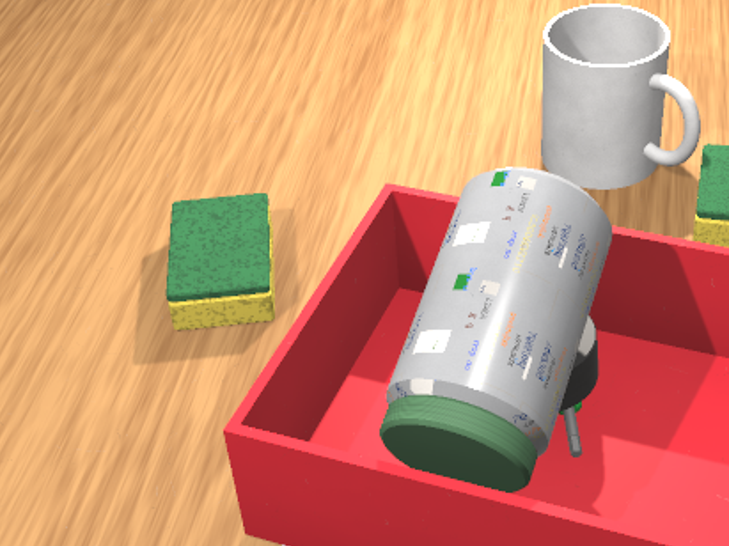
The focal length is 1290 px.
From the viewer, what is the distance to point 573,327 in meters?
0.591

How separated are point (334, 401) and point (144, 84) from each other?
0.379 meters

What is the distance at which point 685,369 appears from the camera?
70.1cm

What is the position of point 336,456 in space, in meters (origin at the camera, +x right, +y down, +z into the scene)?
(-0.013, 0.082, 0.576)

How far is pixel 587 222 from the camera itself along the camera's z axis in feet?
1.988

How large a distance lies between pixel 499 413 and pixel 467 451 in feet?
0.075

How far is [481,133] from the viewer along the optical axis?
89.9 centimetres

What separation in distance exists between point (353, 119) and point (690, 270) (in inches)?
12.75

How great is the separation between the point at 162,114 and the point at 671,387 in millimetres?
440

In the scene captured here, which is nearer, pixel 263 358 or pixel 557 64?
pixel 263 358

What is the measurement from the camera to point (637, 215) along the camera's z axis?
0.817 m

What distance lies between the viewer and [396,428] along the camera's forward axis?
0.571 meters

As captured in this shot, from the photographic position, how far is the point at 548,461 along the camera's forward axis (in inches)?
25.91

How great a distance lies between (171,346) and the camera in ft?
2.477

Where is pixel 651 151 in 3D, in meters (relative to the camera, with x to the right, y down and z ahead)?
(0.185, -0.078, 0.826)
